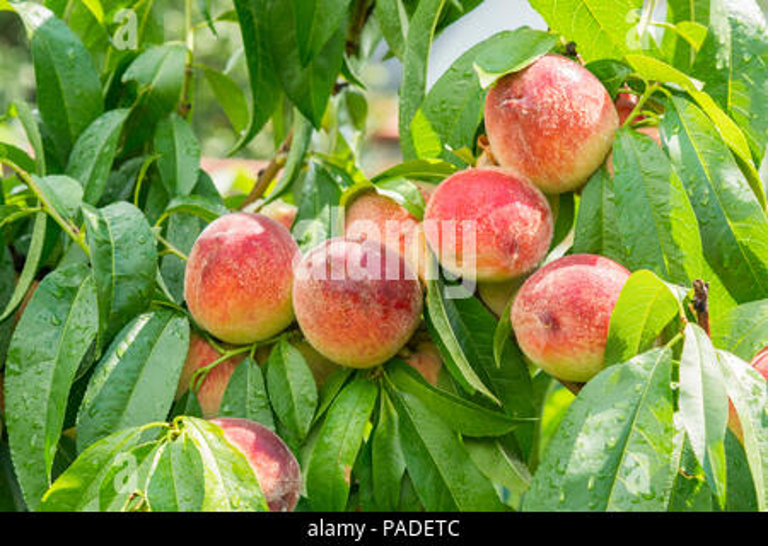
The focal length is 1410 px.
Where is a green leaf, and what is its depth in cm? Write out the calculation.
Location: (704, 406)
Endpoints: (693, 325), (721, 505)
Apparent size = √((721 - 693)² + (505 - 325)²) = 182 px
True size ≈ 8.1 cm
Distance from the camera = focal length × true size / apparent size = 1410 × 8.1 / 182 = 62.8 cm
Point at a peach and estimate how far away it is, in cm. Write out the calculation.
Location: (550, 123)
Endpoints: (511, 74), (591, 173)
Apparent size = √((591 - 511)² + (173 - 74)²) = 127 px
True size ≈ 6.7 cm
Distance from the camera = focal length × true size / apparent size = 1410 × 6.7 / 127 = 74.4 cm
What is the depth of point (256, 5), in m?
0.876
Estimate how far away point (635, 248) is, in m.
0.717
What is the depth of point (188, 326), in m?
0.805
